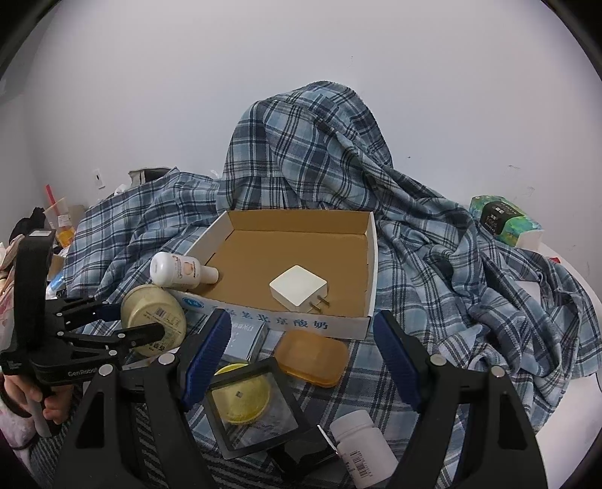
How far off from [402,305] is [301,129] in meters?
0.256

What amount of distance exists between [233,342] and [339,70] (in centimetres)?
45.9

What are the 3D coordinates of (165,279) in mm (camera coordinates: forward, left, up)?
(222, 147, -31)

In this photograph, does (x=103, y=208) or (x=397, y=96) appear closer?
(x=397, y=96)

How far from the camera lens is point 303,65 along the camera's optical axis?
0.337 meters

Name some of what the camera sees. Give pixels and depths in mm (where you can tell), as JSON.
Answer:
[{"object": "plaid shirt", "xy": [320, 151], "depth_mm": 293}, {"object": "white pill bottle", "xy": [361, 444], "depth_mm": 106}, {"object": "green tissue pack", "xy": [504, 218]}, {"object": "black-framed square case", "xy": [256, 406], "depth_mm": 155}, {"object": "box", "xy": [371, 271]}, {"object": "orange soap case", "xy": [312, 356], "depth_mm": 183}]

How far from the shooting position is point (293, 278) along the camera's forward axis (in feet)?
0.843

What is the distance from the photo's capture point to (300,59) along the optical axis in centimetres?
33.0

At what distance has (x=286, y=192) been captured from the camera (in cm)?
35.2

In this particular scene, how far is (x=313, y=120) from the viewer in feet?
0.897

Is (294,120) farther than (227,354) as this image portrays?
Yes

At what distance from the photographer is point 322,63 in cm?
32.6

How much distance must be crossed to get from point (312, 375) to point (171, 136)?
0.640 meters

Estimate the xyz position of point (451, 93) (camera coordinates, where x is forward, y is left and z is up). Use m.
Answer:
(0.284, -0.280, 0.292)

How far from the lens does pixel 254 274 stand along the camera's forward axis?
30.4 cm

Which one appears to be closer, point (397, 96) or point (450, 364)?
point (450, 364)

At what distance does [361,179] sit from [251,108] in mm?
194

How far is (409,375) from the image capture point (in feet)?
0.219
